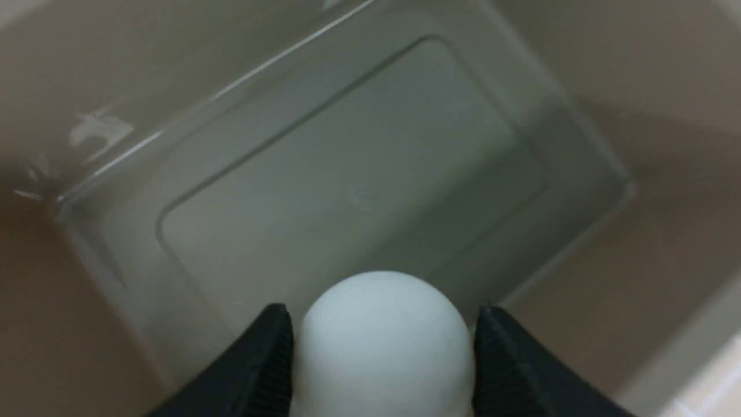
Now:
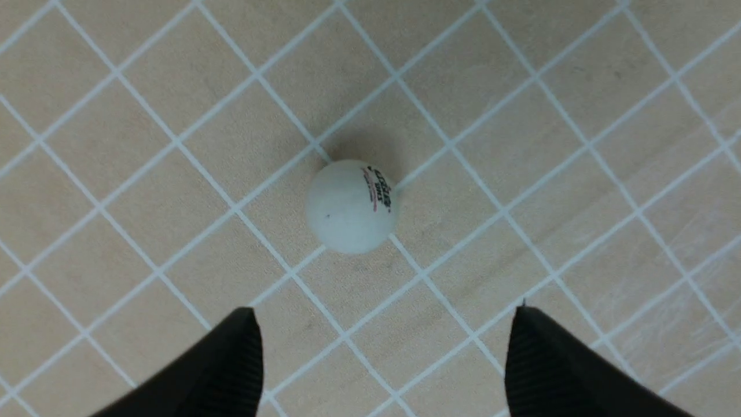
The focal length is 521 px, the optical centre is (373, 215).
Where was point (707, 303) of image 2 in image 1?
out of view
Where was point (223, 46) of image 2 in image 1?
out of view
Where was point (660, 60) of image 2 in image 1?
out of view
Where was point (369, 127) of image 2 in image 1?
out of view
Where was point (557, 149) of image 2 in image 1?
out of view
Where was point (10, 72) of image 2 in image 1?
out of view
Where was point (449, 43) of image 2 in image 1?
out of view
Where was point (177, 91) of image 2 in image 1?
out of view
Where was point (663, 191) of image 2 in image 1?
out of view
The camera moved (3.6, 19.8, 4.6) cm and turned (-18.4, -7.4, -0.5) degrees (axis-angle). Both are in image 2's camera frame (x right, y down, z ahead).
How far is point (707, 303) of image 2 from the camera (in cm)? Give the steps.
In image 1: out of view, so can't triangulate
Depth by eye: about 25.0 cm
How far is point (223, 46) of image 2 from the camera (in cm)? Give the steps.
In image 1: out of view, so can't triangulate
Depth by eye: about 23.2 cm
